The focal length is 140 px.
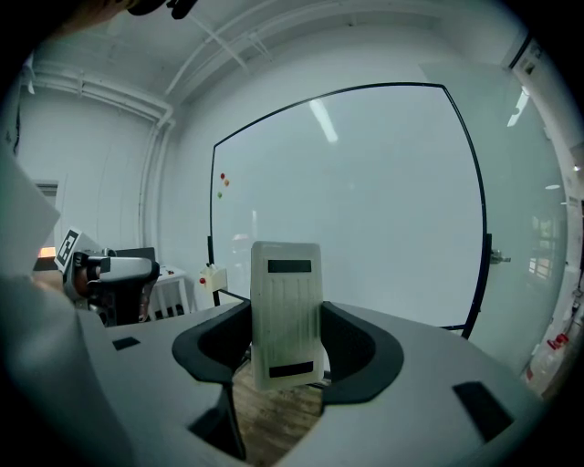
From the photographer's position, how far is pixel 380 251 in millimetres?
369

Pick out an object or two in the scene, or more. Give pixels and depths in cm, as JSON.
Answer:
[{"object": "upright eraser", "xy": [285, 310], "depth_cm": 9.2}]

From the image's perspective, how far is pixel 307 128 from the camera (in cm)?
46.2

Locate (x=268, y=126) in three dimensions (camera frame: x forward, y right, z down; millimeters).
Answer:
(542, -99, -492)

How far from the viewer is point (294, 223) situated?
1.637ft

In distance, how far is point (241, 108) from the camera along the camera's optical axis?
39.91 inches

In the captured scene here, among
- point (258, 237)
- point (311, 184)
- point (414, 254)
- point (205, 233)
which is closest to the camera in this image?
point (414, 254)

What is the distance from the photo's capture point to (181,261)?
141.0cm

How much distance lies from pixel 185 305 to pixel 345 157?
6.440ft

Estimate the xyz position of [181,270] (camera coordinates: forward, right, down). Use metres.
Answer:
(1.340, -1.271, 0.440)

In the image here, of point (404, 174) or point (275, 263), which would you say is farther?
point (404, 174)

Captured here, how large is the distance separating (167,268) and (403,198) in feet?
6.752

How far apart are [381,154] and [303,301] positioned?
48.3 cm

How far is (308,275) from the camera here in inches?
3.93

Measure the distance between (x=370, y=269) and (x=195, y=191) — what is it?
159.4 cm

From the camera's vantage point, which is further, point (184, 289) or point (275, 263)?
point (184, 289)

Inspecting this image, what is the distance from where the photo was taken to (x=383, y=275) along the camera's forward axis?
1.199 feet

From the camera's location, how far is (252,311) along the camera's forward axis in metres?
0.090
